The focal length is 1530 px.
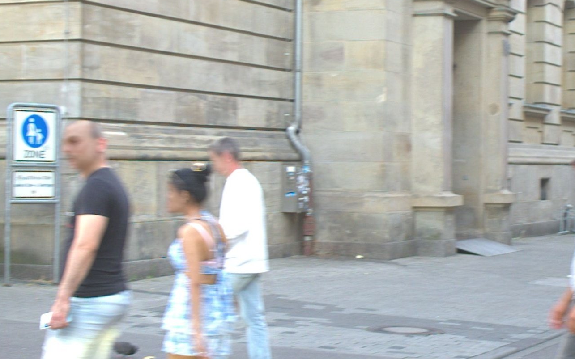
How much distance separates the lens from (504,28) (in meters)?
27.5

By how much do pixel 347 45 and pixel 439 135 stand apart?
2.13 metres

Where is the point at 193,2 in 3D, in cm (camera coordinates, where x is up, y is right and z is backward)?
(236, -125, -2049)

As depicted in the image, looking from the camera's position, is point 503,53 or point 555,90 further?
point 555,90

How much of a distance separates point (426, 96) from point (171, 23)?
233 inches

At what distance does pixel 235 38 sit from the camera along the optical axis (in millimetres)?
21688

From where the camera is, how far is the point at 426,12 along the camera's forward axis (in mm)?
24427

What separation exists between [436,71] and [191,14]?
17.9 ft

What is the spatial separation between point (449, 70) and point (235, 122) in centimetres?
436

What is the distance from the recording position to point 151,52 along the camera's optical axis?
19441mm

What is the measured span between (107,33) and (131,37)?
23.2 inches

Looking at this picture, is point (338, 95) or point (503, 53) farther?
point (503, 53)

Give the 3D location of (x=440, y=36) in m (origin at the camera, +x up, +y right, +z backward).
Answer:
(2.27, 2.43, -24.42)

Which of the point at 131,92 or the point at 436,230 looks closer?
the point at 131,92

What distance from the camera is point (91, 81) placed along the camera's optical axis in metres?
18.3

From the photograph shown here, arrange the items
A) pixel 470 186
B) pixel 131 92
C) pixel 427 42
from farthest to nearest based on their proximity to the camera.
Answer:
1. pixel 470 186
2. pixel 427 42
3. pixel 131 92

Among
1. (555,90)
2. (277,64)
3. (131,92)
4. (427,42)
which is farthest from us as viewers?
(555,90)

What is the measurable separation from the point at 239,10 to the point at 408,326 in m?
7.54

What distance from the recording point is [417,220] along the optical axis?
23896mm

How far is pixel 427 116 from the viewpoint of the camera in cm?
2447

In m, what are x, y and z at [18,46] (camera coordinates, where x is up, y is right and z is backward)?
(1.61, -3.28, -18.69)

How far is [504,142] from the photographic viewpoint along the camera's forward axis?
90.2 ft

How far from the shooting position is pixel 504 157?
27.5 m
